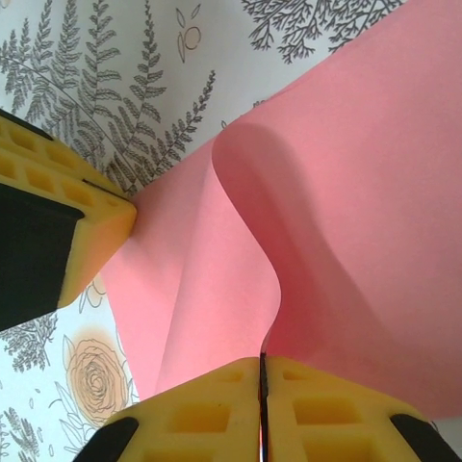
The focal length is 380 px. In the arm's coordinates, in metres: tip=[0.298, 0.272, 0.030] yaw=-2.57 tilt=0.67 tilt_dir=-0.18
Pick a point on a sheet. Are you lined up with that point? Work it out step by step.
Sheet: at (409, 192)
Spot straight below the gripper: (293, 352)
Error right in the image ~ 0.032 m
Error up in the image ~ 0.045 m
Image right, in the arm's axes = (cos(yaw), sin(yaw)) = (cos(-2.57), sin(-2.57)) = (-0.841, -0.541)
Image up, in the arm's axes = (-sin(yaw), cos(yaw)) = (0.541, -0.841)
Move = error right * image right + error up * image up = 0.032 * (-0.841, -0.541) + 0.045 * (0.541, -0.841) = (-0.003, -0.055) m
Goal = tip + move = (0.298, 0.272) + (-0.003, -0.055) = (0.295, 0.217) m
Length of the move = sqrt((-0.003)**2 + (-0.055)**2) = 0.055 m
Lined up (within 0.02 m)? 0.055 >= 0.02, so no
